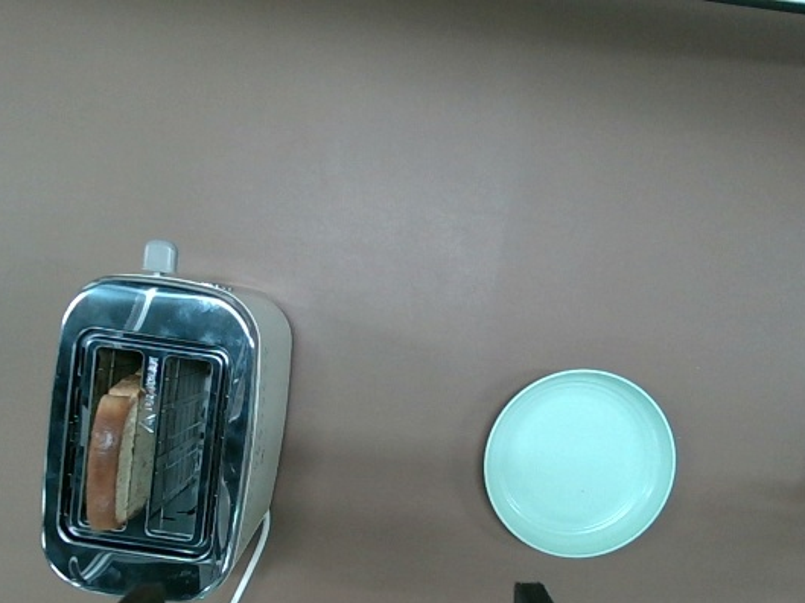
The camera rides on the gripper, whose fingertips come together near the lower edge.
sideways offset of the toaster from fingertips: Left 15 cm.
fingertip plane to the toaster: 30 cm.
